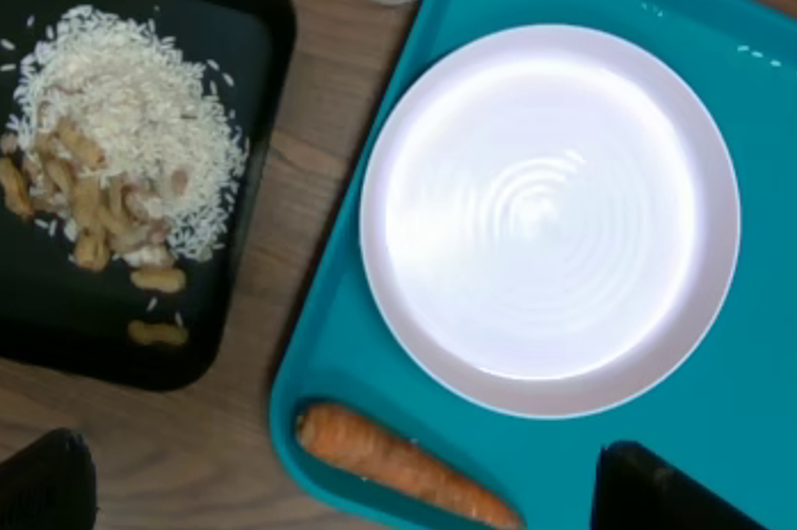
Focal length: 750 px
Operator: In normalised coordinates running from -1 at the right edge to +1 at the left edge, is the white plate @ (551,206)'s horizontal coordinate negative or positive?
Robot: Negative.
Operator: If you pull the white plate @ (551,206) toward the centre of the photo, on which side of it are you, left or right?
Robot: Left.
